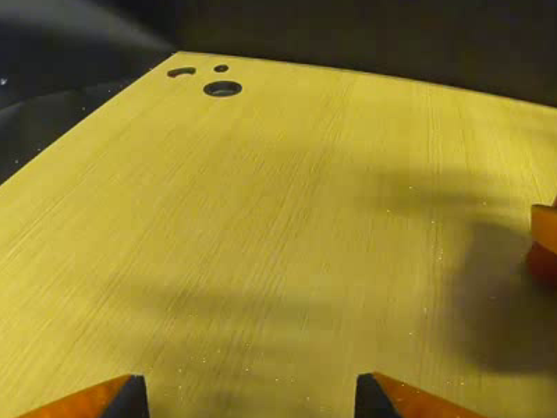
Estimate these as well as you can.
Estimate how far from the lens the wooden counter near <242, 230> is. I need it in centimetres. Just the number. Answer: 40
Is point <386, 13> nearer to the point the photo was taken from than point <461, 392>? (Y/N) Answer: N
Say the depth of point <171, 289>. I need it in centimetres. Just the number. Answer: 34
